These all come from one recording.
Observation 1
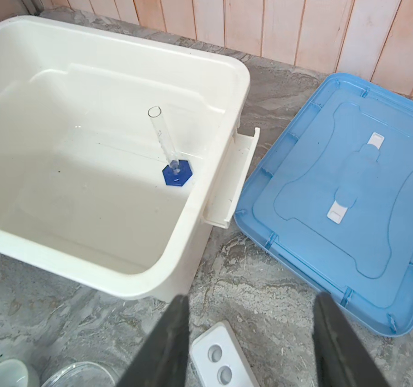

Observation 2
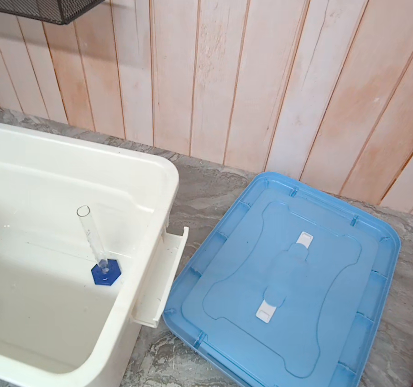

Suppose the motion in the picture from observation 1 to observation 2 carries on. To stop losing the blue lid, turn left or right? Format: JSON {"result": "left"}
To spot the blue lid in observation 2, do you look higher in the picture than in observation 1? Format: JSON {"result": "no"}
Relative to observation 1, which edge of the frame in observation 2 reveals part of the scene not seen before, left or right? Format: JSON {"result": "right"}
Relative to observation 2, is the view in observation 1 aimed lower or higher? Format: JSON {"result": "lower"}
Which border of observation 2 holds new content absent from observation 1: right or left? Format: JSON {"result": "right"}
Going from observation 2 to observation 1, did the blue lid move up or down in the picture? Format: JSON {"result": "up"}
